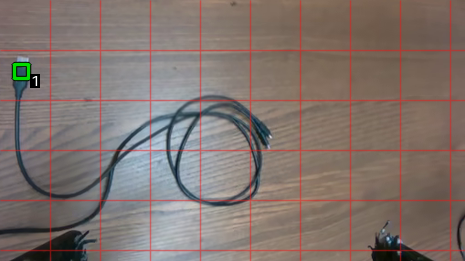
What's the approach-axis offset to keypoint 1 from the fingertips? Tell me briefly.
29.0 cm from the fingertips.
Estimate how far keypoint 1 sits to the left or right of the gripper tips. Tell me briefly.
For keypoint 1: 25.9 cm to the left.
